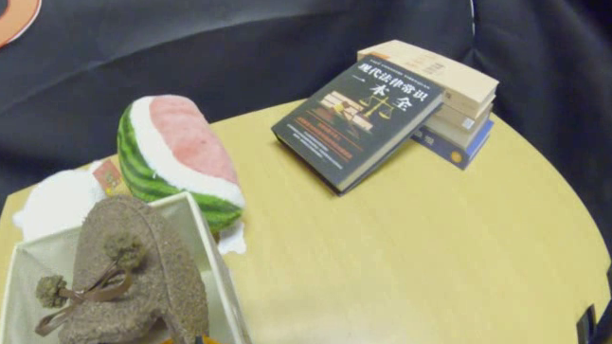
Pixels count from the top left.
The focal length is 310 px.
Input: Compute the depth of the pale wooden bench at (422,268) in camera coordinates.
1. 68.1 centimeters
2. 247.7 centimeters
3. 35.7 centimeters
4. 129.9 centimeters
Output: 3.
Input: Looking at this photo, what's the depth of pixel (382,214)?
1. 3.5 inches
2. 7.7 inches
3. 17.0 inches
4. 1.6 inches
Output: 3.
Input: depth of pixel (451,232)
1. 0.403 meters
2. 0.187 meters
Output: 1.
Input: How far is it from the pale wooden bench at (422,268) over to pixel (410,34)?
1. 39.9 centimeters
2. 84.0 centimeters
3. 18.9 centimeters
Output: 2.
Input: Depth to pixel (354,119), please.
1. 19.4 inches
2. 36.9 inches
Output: 1.
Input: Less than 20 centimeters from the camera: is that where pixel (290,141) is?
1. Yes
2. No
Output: 2.
